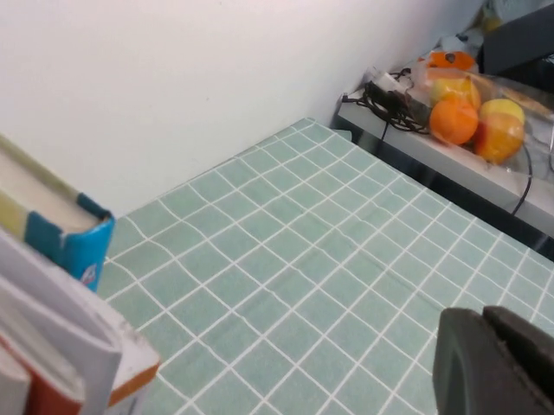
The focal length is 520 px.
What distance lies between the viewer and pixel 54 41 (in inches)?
14.45

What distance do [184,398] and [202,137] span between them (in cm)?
28.3

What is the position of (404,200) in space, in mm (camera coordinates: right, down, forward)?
(168, -17, 705)

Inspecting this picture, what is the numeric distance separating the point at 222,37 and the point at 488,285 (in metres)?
0.406

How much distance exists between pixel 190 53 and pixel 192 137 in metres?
0.099

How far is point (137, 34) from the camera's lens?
16.78 inches

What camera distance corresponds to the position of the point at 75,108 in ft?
1.359

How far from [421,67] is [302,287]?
560mm

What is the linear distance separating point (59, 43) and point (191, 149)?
0.705 ft

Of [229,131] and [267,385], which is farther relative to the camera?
[229,131]

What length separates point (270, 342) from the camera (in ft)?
1.527

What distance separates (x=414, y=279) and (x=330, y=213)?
0.124 meters

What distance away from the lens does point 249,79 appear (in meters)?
0.593

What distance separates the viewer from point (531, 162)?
77.8 centimetres

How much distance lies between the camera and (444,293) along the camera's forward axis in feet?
1.909

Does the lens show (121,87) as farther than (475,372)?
Yes

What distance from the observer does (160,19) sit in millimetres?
439

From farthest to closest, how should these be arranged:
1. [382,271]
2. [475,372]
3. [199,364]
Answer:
1. [382,271]
2. [199,364]
3. [475,372]

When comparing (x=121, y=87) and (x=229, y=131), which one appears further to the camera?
(x=229, y=131)

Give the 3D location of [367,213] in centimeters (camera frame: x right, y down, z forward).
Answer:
(11.0, 0.0, 65.6)

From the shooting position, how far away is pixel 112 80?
43.0cm

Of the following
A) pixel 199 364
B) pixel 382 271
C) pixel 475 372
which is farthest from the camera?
pixel 382 271

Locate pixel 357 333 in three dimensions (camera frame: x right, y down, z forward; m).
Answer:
(0.075, 0.115, 0.503)
